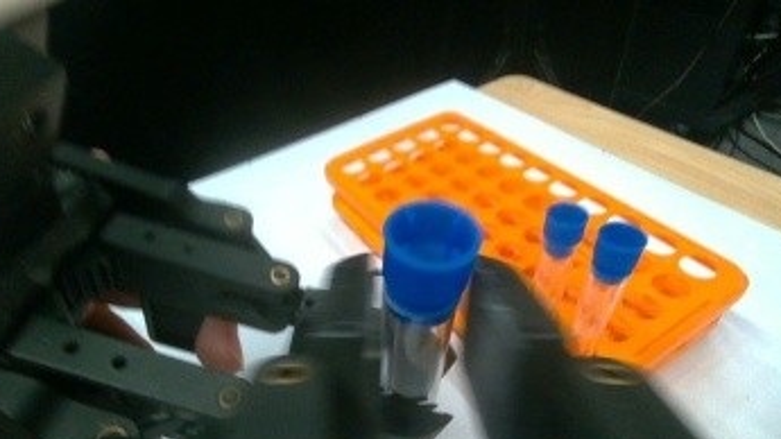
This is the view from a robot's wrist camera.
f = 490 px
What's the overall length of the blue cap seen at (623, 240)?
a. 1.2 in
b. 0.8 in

b. 0.8 in

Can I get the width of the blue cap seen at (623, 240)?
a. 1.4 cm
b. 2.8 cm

a. 1.4 cm

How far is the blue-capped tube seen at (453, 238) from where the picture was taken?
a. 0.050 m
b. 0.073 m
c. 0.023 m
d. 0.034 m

b. 0.073 m

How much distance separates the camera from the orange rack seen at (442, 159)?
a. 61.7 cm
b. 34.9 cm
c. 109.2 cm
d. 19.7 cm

b. 34.9 cm

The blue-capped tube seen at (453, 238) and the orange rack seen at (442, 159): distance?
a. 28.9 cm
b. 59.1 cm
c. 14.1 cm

a. 28.9 cm

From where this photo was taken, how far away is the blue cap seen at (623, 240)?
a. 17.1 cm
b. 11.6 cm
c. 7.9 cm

a. 17.1 cm

